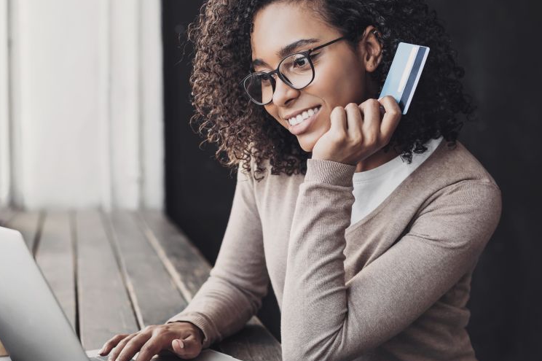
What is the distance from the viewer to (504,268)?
11.9 feet

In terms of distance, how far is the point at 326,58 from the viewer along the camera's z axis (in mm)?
1363

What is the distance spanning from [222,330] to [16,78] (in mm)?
2198

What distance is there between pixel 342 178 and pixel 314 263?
0.15m

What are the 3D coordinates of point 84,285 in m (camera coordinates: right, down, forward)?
(-0.46, 0.26, 1.84)

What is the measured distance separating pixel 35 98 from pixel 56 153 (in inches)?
9.9

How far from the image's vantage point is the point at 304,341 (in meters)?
1.16

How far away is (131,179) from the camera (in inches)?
129

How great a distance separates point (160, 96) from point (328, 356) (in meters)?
2.26

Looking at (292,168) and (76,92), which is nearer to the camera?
(292,168)

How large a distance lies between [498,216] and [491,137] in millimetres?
2330

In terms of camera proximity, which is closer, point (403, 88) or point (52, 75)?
point (403, 88)

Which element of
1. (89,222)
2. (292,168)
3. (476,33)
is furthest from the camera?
(476,33)

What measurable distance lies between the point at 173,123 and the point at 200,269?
1.33 metres

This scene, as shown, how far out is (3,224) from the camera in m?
2.69

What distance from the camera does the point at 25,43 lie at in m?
3.16

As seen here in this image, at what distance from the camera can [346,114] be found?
4.33 ft

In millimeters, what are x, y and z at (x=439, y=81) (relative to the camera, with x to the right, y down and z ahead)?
(332, -195, 1486)

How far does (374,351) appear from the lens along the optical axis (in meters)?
1.35

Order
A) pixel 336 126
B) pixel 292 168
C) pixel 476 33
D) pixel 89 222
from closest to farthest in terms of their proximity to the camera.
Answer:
1. pixel 336 126
2. pixel 292 168
3. pixel 89 222
4. pixel 476 33

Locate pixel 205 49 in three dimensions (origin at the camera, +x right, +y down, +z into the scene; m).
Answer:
(-0.15, -0.30, 1.69)

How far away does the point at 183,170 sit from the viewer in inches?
130

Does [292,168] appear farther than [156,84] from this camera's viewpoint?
No
